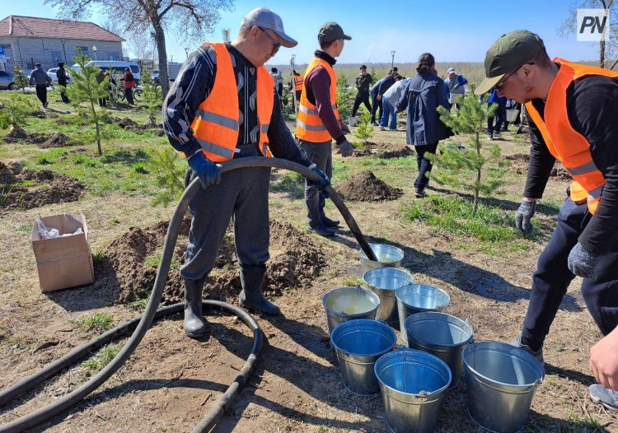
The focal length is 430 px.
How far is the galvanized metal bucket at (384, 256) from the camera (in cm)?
390.5
